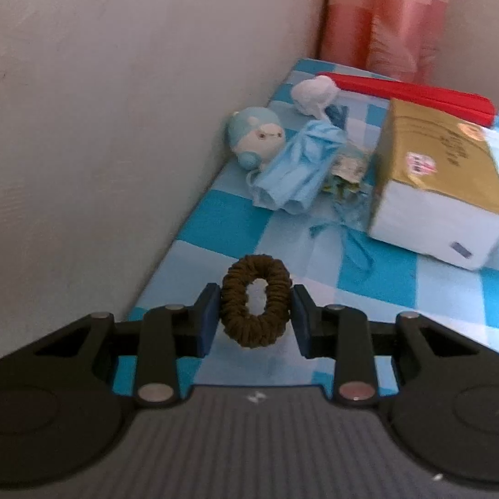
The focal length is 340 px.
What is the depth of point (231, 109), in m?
0.269
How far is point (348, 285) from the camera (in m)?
0.207
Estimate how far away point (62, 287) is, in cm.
12.5
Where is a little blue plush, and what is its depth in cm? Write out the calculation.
Position in the image: (256, 137)
Opposite edges: (230, 148), (281, 126)
Apparent size = √((281 - 230)² + (148 - 126)²) = 56 px
True size ≈ 4.4 cm
Distance from the camera = focal length · true size / apparent size = 340 · 4.4 / 56 = 26.7 cm
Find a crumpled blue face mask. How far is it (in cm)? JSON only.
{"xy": [297, 169], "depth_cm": 23.2}
